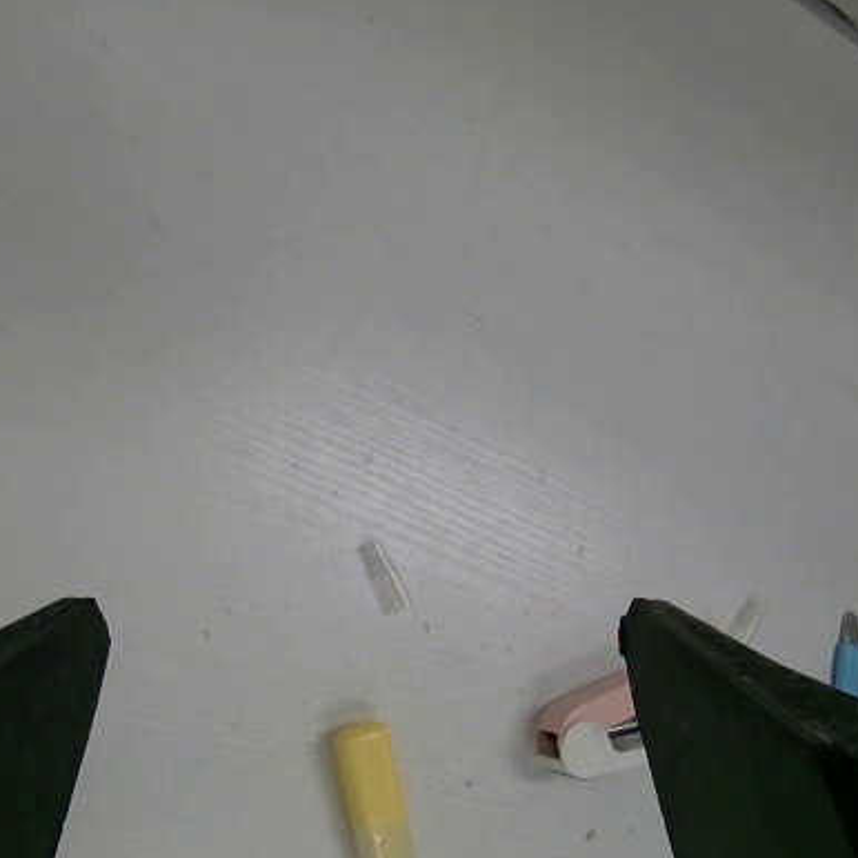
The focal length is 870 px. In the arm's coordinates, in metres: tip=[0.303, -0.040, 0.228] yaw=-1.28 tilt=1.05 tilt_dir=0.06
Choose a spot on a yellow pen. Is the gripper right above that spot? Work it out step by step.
Yellow pen: at (363, 747)
Spot straight below the gripper: (185, 624)
Gap right in the image: about 0.071 m
Gap up in the image: about -0.052 m
Image right, in the arm's axes = (cos(yaw), sin(yaw)) = (cos(-1.28), sin(-1.28)) = (0.287, -0.958)
Image up, in the arm's axes = (-sin(yaw), cos(yaw)) = (0.958, 0.287)
Move = gap right * image right + gap up * image up = 0.071 * (0.287, -0.958) + (-0.052) * (0.958, 0.287) = (-0.029, -0.083) m
New position = tip + move = (0.303, -0.040) + (-0.029, -0.083) = (0.274, -0.123) m
Distance to move = sqrt((-0.029)^2 + (-0.083)^2) = 0.088 m
Lined up (within 0.02 m)? 0.088 >= 0.02, so no
